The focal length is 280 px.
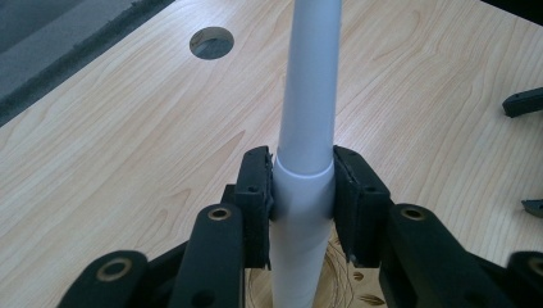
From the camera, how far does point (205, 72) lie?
0.289 m

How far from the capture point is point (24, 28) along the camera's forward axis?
3.690 feet

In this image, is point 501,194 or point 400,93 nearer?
point 501,194

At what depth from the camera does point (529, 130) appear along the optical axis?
0.842 ft

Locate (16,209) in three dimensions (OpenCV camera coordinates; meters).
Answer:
(-0.215, 0.047, 0.232)

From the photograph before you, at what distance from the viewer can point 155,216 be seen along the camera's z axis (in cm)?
22.8

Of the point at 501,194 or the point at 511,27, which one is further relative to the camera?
the point at 511,27

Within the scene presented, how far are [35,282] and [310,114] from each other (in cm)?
25.4

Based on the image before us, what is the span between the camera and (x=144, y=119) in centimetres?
26.7

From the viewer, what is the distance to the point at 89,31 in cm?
111.3

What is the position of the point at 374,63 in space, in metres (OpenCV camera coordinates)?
(0.108, -0.095, 0.291)

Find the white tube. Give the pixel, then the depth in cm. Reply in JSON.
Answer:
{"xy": [307, 122], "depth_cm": 8.2}

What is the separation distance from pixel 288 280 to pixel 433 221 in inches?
3.12

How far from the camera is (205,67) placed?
0.292m

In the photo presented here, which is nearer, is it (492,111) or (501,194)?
(501,194)

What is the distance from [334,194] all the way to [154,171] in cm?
19.4

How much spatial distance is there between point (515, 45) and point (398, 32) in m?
0.124

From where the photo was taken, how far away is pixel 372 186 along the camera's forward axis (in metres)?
0.078
